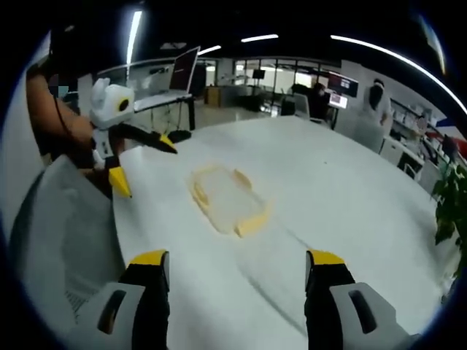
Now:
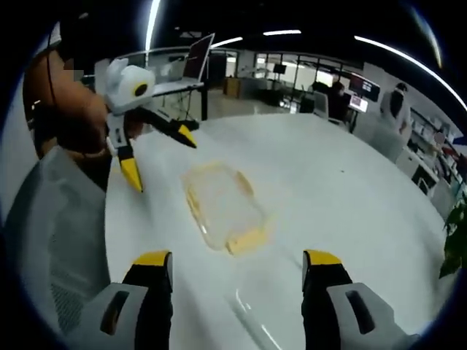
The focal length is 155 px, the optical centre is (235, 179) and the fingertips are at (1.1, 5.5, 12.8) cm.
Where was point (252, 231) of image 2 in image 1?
[254, 217]
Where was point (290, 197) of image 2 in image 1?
[284, 188]
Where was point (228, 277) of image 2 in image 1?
[239, 255]
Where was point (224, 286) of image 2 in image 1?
[237, 263]
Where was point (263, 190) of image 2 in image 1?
[260, 183]
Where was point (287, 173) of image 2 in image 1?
[278, 168]
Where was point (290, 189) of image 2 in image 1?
[282, 181]
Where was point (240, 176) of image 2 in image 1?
[237, 173]
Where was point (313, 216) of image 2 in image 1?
[306, 202]
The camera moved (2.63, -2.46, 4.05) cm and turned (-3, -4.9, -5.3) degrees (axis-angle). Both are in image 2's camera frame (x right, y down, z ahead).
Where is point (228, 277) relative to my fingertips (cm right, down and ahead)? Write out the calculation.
Same point in image 1: (239, 255)
Lens distortion: too large to triangulate
Depth by eye ≈ 17.2 cm
Right of the camera ≈ -1.0 cm
Down from the camera ≈ 12.8 cm
Offset = (right, down, depth) - fingertips = (-1.0, 12.8, 17.2) - (1.1, 5.5, 12.8) = (-2.1, 7.3, 4.4) cm
Would closing now pinch that exact spot? no
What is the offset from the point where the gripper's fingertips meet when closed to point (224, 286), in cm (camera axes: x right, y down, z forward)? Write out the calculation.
Same point in image 1: (237, 263)
Lens distortion: too large to triangulate
Depth by eye ≈ 16.2 cm
Right of the camera ≈ -1.4 cm
Down from the camera ≈ 13.6 cm
Offset = (right, down, depth) - fingertips = (-1.4, 13.6, 16.2) - (1.1, 5.5, 12.8) = (-2.5, 8.1, 3.4) cm
Would closing now pinch that exact spot? no
